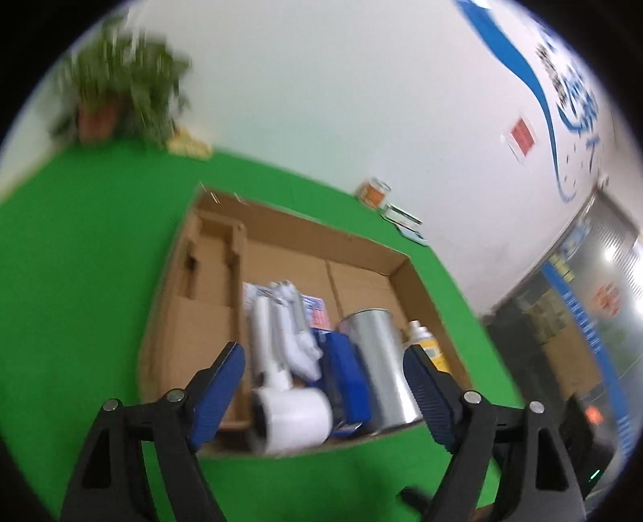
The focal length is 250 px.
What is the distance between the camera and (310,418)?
6.91 inches

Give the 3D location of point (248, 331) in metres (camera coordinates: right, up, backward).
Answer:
(-0.077, -0.057, -0.246)

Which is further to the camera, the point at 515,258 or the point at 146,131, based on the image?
the point at 515,258

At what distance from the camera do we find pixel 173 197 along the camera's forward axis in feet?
1.387

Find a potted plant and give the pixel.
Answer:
(120,92)

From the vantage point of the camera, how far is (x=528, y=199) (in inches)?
43.99

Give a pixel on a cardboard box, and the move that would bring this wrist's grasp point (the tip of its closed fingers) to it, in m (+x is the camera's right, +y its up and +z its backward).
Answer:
(407, 284), offset (0.188, 0.017, -0.392)

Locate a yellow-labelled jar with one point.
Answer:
(430,349)

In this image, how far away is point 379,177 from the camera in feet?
2.957

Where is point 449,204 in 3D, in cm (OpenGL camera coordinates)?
(62.4, 35.3, -106.0)

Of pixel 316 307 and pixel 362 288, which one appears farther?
pixel 362 288

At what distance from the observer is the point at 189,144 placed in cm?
60.5

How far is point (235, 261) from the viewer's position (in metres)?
0.305

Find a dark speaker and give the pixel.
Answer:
[586, 433]

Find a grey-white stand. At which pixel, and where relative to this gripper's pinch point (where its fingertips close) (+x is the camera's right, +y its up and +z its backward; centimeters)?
(287,321), offset (-3.3, -0.9, -10.8)

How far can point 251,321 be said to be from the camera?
25.0 centimetres

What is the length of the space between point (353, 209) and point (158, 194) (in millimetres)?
619

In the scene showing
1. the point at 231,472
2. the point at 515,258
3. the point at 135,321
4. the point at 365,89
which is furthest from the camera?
the point at 515,258

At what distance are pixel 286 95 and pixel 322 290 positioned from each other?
0.625 metres

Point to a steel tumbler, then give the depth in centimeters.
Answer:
[375,353], 27.9 centimeters

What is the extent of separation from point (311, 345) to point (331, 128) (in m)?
0.748

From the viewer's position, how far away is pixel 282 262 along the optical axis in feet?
1.416

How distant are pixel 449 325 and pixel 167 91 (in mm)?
1027
